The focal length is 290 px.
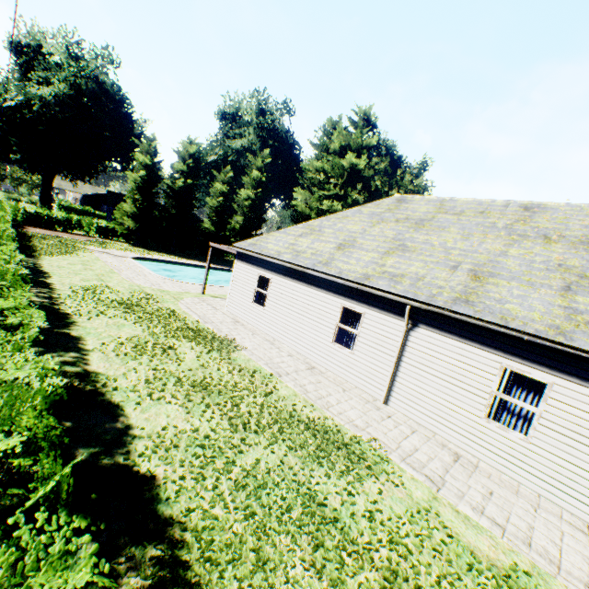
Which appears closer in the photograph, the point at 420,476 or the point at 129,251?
the point at 420,476

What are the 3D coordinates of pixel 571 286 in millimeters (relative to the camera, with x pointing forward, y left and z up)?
(7492, -7036, 199)

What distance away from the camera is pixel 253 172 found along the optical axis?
136 feet

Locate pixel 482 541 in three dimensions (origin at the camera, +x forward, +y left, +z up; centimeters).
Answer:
(504, -322, -423)

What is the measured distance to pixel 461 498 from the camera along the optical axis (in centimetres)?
595

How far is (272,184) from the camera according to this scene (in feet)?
182

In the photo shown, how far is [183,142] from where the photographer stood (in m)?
33.8

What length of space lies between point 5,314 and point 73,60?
45.2m

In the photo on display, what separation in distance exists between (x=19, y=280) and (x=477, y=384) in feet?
38.0

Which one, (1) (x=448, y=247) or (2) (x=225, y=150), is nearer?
(1) (x=448, y=247)

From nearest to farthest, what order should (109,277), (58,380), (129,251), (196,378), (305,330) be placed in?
1. (58,380)
2. (196,378)
3. (305,330)
4. (109,277)
5. (129,251)

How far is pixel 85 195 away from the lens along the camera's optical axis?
6256cm

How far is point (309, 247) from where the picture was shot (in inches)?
507

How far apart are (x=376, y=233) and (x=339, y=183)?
99.1 feet

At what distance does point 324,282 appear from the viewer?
37.0ft

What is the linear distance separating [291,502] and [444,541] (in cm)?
256

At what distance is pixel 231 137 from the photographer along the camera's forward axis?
2051 inches

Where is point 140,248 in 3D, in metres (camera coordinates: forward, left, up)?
(32.44, 16.98, 5.02)

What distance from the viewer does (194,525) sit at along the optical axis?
13.5 feet

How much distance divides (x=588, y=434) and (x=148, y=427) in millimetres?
9063

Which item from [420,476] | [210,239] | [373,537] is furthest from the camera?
[210,239]

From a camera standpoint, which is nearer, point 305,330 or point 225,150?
point 305,330

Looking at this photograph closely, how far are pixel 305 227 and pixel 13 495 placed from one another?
13.0 metres
